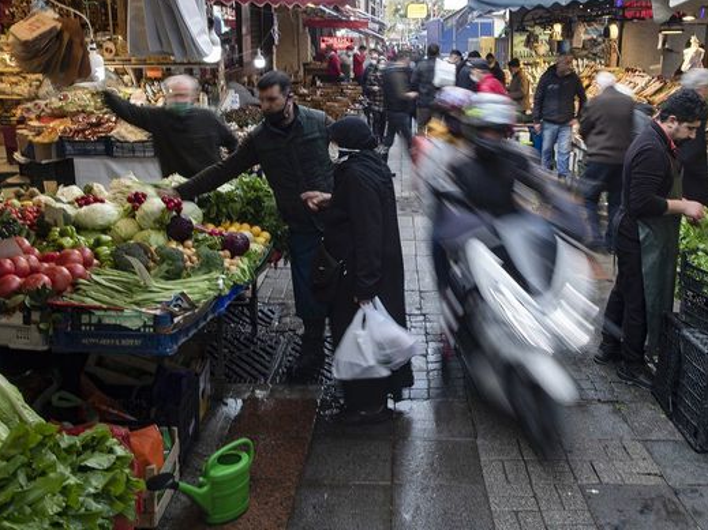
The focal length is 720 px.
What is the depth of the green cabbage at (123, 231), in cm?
482.0
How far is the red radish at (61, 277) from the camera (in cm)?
383.6
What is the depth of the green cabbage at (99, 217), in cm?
479.7
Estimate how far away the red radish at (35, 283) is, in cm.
374.8
